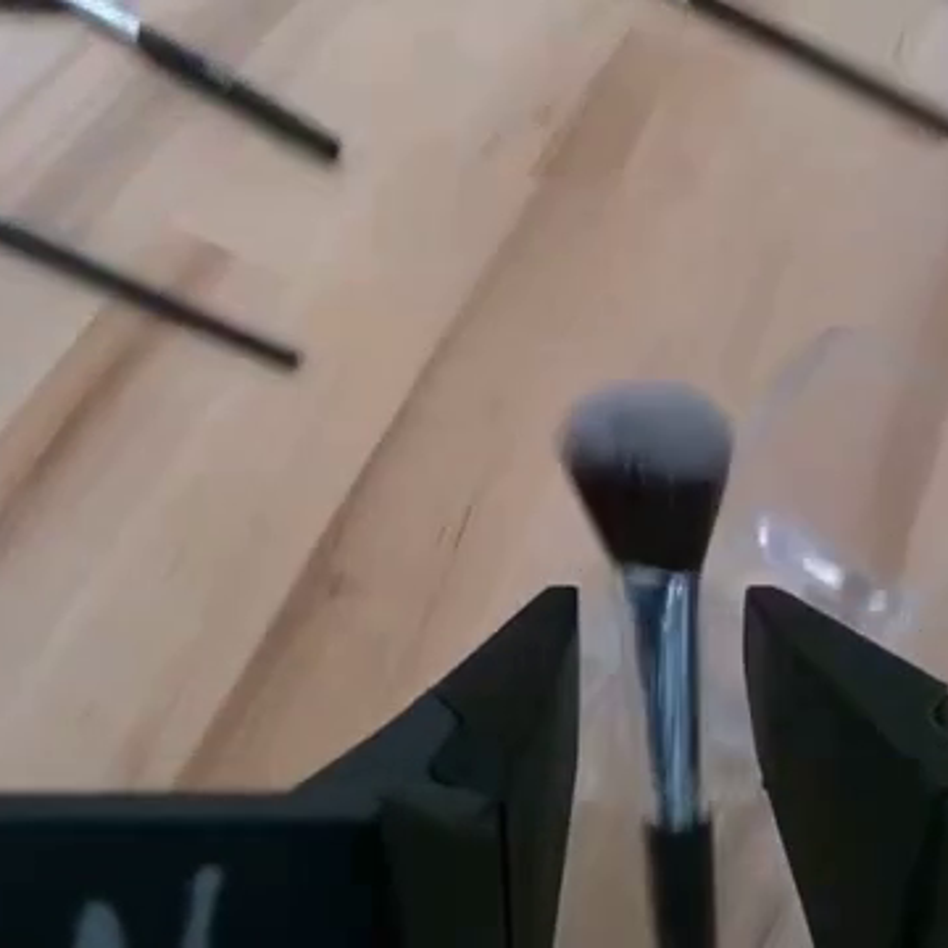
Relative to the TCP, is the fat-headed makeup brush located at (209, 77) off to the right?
no
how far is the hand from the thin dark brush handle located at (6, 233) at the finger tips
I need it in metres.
That's about 0.243 metres.
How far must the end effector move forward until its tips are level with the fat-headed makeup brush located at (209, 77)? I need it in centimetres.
Around 20.4 centimetres forward.
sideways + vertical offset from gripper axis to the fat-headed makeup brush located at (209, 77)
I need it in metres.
It's 0.133 metres left and 0.085 metres up.
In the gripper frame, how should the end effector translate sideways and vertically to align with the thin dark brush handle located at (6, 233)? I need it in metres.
It's 0.180 metres left and 0.040 metres up.
